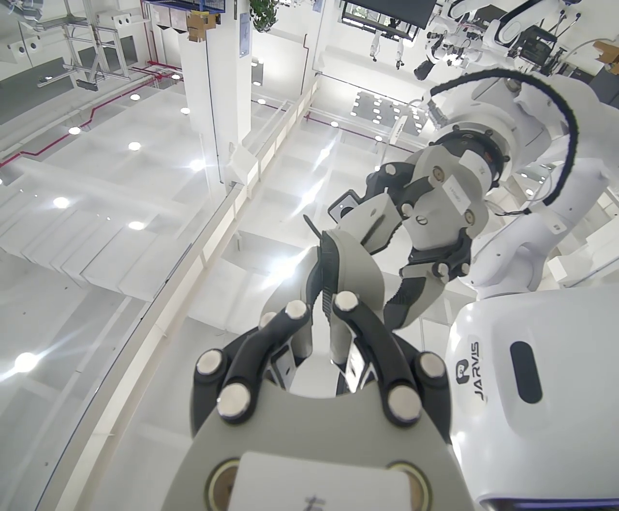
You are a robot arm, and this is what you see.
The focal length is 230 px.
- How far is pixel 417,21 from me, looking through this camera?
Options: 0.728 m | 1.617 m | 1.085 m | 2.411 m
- 1.085 m
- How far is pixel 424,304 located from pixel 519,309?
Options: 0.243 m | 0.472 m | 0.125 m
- 0.243 m
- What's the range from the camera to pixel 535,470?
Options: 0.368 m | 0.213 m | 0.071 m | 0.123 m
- 0.213 m
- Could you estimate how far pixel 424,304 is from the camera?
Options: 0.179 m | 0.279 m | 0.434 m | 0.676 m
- 0.179 m
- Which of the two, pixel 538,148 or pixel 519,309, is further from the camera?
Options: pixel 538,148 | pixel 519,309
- pixel 519,309
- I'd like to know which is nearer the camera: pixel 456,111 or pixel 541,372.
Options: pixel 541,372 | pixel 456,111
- pixel 456,111
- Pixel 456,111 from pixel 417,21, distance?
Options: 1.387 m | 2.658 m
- 1.387 m
